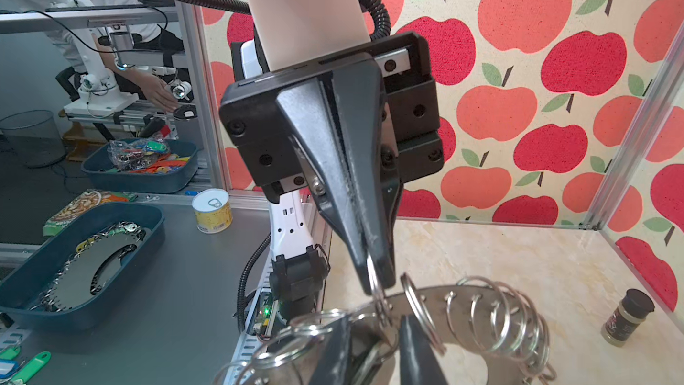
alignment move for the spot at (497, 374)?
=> right by 1.9 inches; down by 1.6 inches
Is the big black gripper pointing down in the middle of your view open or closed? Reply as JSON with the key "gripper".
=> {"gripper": "closed"}
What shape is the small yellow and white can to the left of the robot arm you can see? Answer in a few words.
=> a short cylinder
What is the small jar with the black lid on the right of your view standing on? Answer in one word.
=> Table
